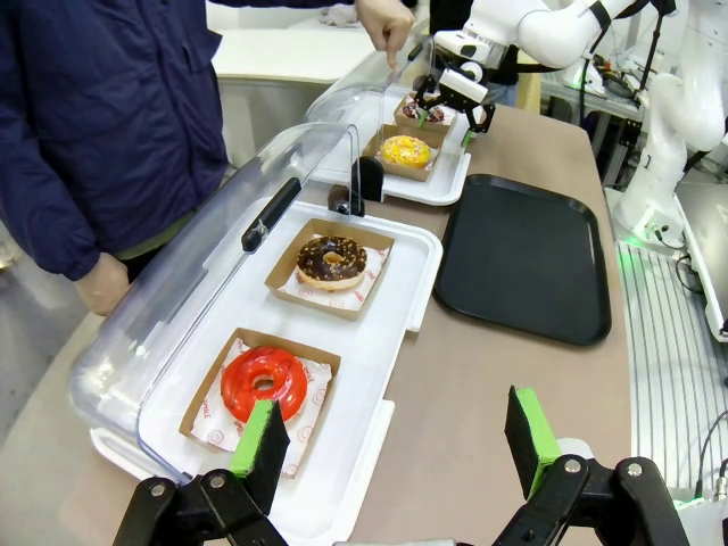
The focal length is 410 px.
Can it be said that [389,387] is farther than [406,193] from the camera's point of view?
No

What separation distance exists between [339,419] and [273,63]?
1197 mm

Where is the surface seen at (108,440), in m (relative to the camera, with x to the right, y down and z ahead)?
(-0.277, 0.176, 0.364)

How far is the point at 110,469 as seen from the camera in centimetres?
36.4

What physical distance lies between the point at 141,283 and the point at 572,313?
1.744ft

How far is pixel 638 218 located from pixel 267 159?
86.7cm

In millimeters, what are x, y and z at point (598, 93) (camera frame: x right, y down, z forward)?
(966, -761, 1383)

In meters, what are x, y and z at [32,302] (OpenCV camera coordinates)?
(-1.637, 0.113, 1.568)

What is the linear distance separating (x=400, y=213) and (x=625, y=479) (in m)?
0.60

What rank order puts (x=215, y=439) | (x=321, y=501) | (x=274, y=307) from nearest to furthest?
(x=321, y=501), (x=215, y=439), (x=274, y=307)

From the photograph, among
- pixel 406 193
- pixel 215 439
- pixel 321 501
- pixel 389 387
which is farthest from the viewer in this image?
pixel 406 193

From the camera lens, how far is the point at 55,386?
1.25 m

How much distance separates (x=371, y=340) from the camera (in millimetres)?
489

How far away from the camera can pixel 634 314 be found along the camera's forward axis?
695 mm

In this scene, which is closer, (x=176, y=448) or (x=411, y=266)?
(x=176, y=448)

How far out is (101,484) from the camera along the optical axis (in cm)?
35.2

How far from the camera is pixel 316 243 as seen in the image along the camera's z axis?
55.6 cm

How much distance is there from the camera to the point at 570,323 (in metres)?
0.52

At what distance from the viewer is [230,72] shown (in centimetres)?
116.4

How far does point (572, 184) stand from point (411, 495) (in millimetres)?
678

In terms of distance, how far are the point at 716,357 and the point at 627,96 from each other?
1350mm

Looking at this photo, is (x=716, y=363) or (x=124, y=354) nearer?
(x=124, y=354)

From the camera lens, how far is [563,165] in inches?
31.67
